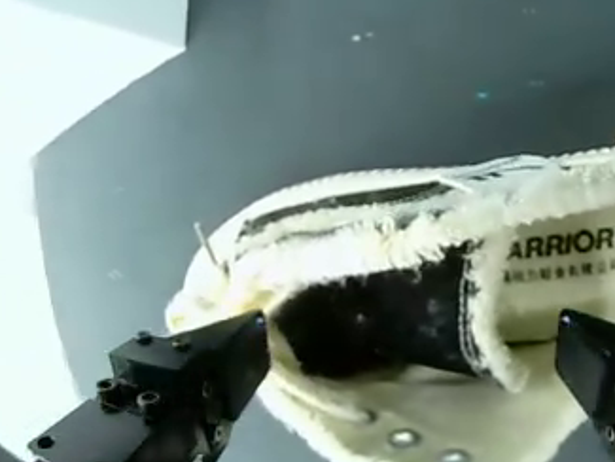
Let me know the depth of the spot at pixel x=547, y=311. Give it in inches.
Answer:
It's roughly 5.2 in from the lens.
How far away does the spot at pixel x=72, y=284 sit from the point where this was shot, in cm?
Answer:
I'd say 42.2 cm.
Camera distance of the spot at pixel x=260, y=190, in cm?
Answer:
Roughly 23.3 cm.
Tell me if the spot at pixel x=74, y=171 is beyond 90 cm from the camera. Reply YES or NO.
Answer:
NO
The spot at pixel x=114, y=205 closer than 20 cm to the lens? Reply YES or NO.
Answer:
NO
